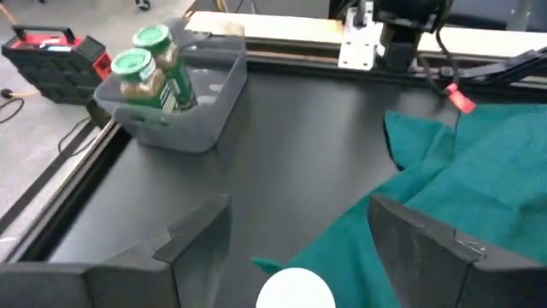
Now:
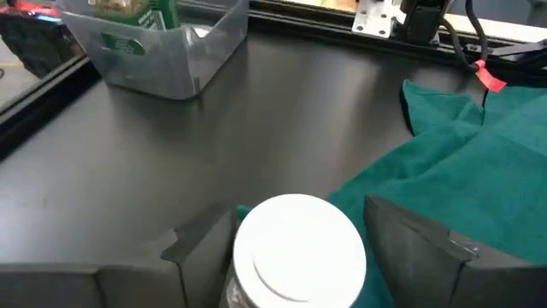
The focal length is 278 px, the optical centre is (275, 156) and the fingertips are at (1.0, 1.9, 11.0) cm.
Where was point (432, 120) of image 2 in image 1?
[410, 148]
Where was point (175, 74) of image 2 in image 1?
[194, 136]
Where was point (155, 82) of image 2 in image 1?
[177, 142]
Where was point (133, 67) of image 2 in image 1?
[159, 133]
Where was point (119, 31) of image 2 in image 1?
[147, 115]
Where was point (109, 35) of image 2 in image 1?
[139, 116]
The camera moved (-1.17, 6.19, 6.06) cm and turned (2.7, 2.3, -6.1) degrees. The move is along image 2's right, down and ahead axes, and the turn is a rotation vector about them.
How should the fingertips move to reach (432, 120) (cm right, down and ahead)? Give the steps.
In image 1: (410, 148)
Lens distortion: small
With the camera's turn undone = (410, 148) rotated by (-2.7, -2.3, 6.1) degrees = (396, 175)
Parallax in y = 175 − 120 = 55 px
Pixels from centre = 175 − 156 = 19 px
Depth = (focal length × move down − pixels from centre × move ahead) / parallax = (278 × 6.19 − 19 × 6.06) / 55 = (1720.82 − 115.14) / 55 = 1605.68 / 55 = 29.2 cm
Right of the camera ≈ 16.7 cm
Down from the camera ≈ -3.8 cm
Offset = (right, down, depth) − fingertips = (16.7, -3.8, 29.2) − (1.0, 1.9, 11.0) = (15.7, -5.7, 18.2) cm
Would the fingertips close on that exact spot? no
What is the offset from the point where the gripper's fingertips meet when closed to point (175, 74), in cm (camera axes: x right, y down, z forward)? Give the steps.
In image 1: (194, 136)
Lens distortion: small
With the camera's turn undone = (194, 136) rotated by (-2.7, -2.3, 6.1) degrees = (184, 140)
Parallax in y = 140 − 74 = 66 px
Pixels from centre = 140 − 156 = -16 px
Depth = (focal length × move down − pixels from centre × move ahead) / parallax = (278 × 6.19 − (-16) × 6.06) / 66 = (1720.82 − (-96.96)) / 66 = 1817.78 / 66 = 27.5 cm
Right of the camera = (x − centre x) × depth / focal length = (175 − 275) × 27.5 / 278 = -9.9 cm
Down from the camera = (y − centre y) × depth / focal length = (74 − 156) × 27.5 / 278 = -8.1 cm
Offset = (right, down, depth) − fingertips = (-9.9, -8.1, 27.5) − (1.0, 1.9, 11.0) = (-10.9, -10.0, 16.5) cm
Would the fingertips close on that exact spot? no
